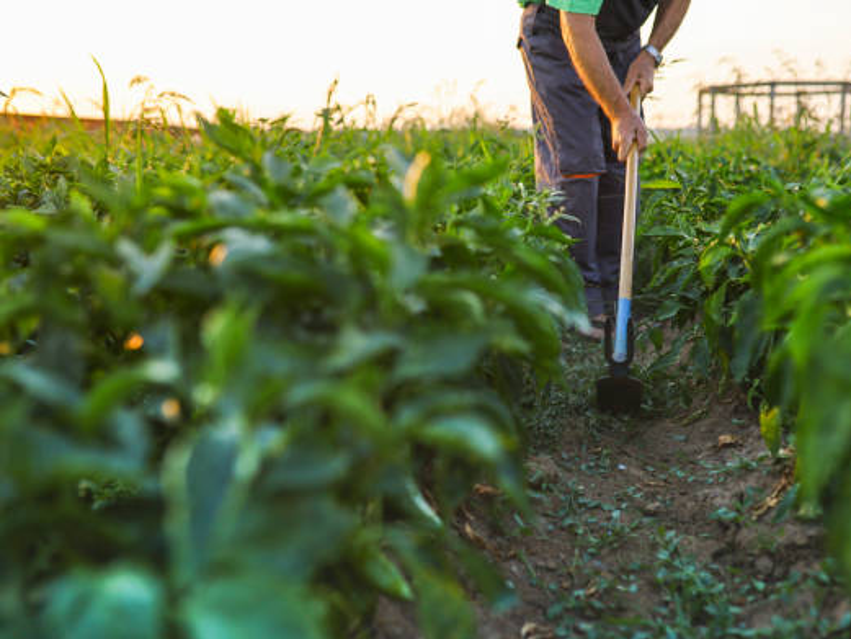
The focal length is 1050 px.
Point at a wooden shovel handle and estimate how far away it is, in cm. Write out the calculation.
Location: (629, 213)
Edges: (624, 298), (636, 87)
Size in pixels = √((636 − 624)² + (298 − 87)²) = 211 px
Actual size ≈ 63.0 cm
Depth = focal length × actual size ÷ size in pixels = 1050 × 63.0 ÷ 211 = 313.5 cm
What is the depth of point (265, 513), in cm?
144.1
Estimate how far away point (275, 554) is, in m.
1.429
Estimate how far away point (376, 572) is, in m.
1.671
